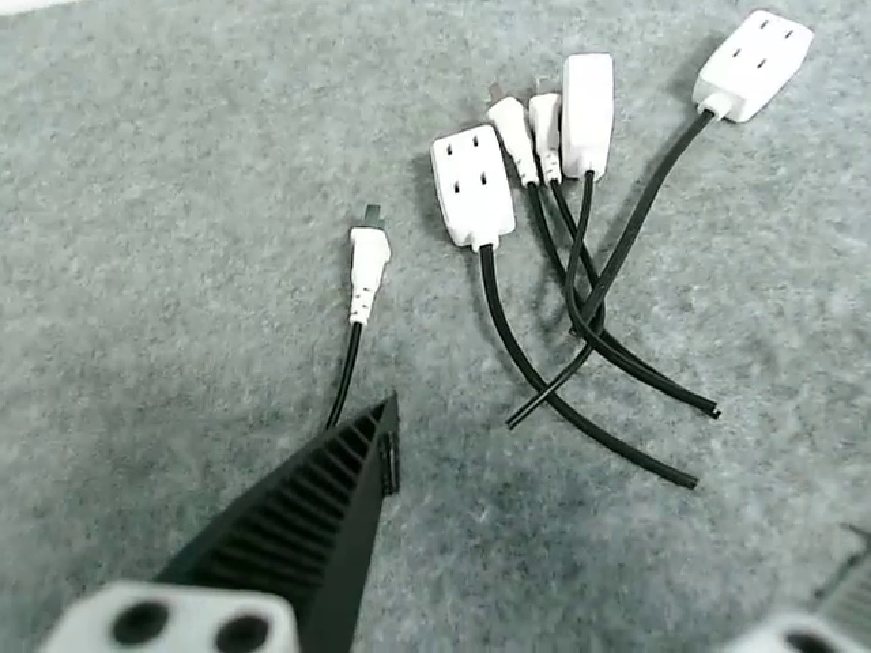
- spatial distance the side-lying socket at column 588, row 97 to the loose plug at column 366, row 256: 0.113m
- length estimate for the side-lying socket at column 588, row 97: 0.051m
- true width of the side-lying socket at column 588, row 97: 0.021m
